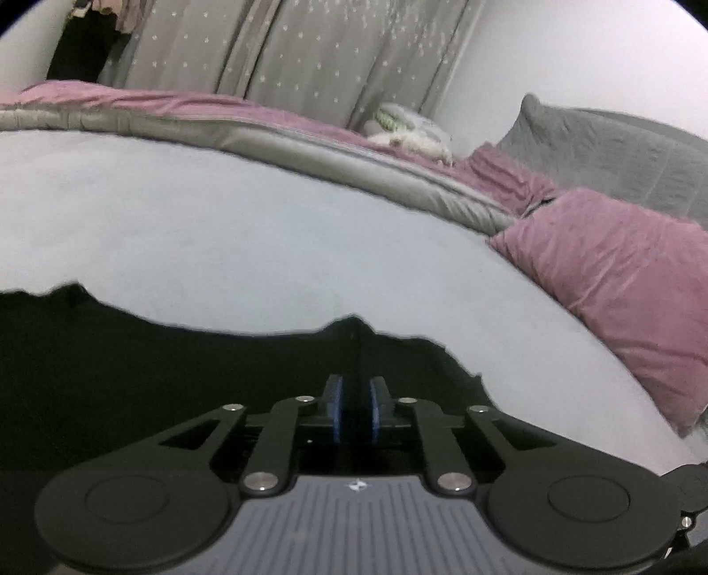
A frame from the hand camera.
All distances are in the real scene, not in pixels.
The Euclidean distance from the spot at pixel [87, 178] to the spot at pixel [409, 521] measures twenty inches.
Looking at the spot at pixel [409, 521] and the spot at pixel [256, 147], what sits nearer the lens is the spot at pixel [409, 521].
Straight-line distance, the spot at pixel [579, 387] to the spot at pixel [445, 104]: eighty-seven inches.
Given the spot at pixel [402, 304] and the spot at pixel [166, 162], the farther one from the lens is the spot at pixel [166, 162].
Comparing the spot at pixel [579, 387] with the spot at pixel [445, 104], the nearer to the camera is the spot at pixel [579, 387].
